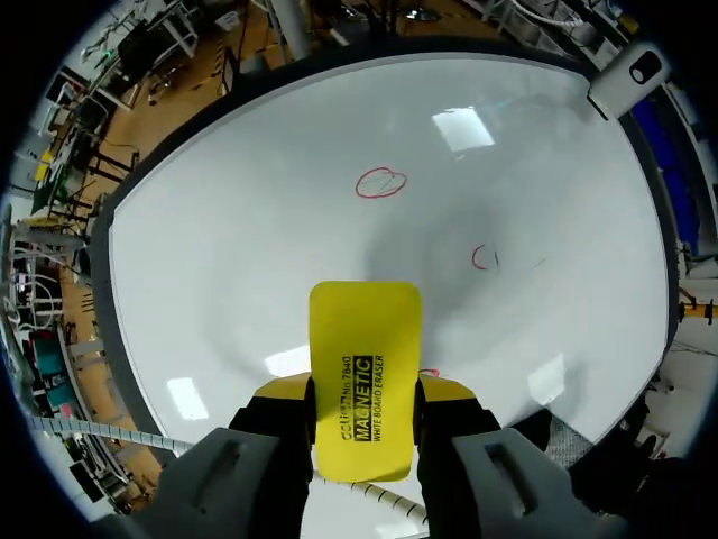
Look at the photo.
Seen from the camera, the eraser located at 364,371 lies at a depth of 8.8 cm.
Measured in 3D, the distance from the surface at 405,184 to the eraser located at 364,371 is 14.1 cm.
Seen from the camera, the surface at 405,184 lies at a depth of 17.3 cm.
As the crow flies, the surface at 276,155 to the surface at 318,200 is 6.3 cm.
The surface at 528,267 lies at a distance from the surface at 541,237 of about 3.2 cm.
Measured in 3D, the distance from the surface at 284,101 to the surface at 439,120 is 15.3 cm.
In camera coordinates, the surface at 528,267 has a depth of 16.6 cm.
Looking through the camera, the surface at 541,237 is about 16.6 cm away.
